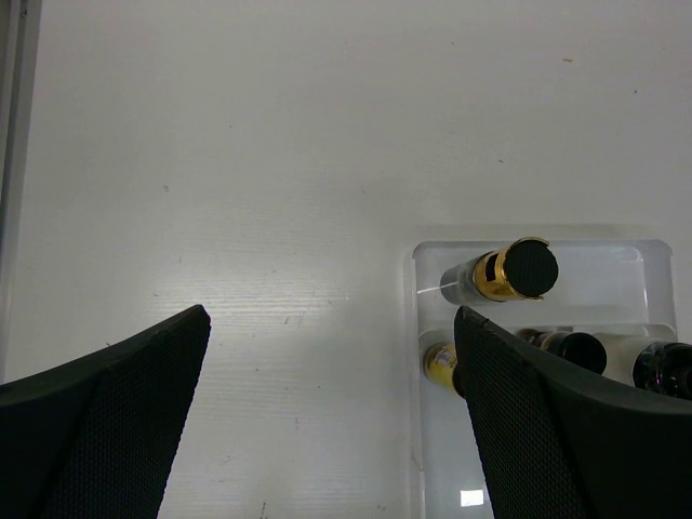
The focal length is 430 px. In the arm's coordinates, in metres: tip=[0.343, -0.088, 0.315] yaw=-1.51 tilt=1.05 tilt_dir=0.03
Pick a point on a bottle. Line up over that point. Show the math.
Bottle: at (520, 270)
Where the gripper would land: (325, 326)
Offset right in the image ≈ 0.130 m
Offset up in the image ≈ 0.034 m
Image right, in the arm's axes = (cos(yaw), sin(yaw)) = (cos(-1.51), sin(-1.51)) = (0.061, -0.998)
Image up, in the arm's axes = (-sin(yaw), cos(yaw)) = (0.998, 0.061)
Move = offset right × image right + offset up × image up = 0.130 × (0.061, -0.998) + 0.034 × (0.998, 0.061) = (0.042, -0.128) m
Goal = tip + move = (0.343, -0.088) + (0.042, -0.128) = (0.385, -0.216) m
Distance to move = √(0.042² + (-0.128)²) = 0.135 m
Lined up before the move (within 0.02 m)? 0.135 ≥ 0.02, so no
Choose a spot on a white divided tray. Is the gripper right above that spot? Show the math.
White divided tray: at (613, 287)
Where the gripper would land: (325, 326)
Offset right in the image ≈ 0.313 m
Offset up in the image ≈ 0.043 m
Image right, in the arm's axes = (cos(yaw), sin(yaw)) = (cos(-1.51), sin(-1.51)) = (0.061, -0.998)
Image up, in the arm's axes = (-sin(yaw), cos(yaw)) = (0.998, 0.061)
Move = offset right × image right + offset up × image up = 0.313 × (0.061, -0.998) + 0.043 × (0.998, 0.061) = (0.062, -0.310) m
Goal = tip + move = (0.343, -0.088) + (0.062, -0.310) = (0.405, -0.398) m
Distance to move = √(0.062² + (-0.310)²) = 0.316 m
Lined up (within 0.02 m)? 0.316 ≥ 0.02, so no
